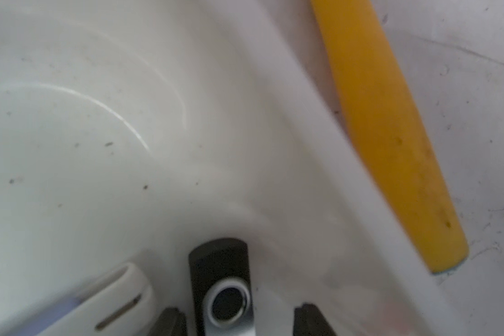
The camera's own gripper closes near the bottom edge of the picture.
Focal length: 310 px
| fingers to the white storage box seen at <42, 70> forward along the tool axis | 15 mm. |
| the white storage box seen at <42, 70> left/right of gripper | Left. |
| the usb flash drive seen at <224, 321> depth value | 96 mm. |
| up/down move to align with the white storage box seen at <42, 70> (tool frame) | Up 70 mm. |
